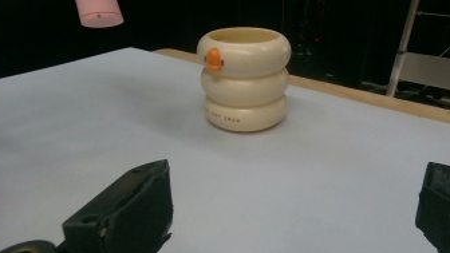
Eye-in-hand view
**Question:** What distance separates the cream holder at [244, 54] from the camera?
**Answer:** Its depth is about 28.5cm.

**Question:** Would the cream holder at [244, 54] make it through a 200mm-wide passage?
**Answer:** Yes

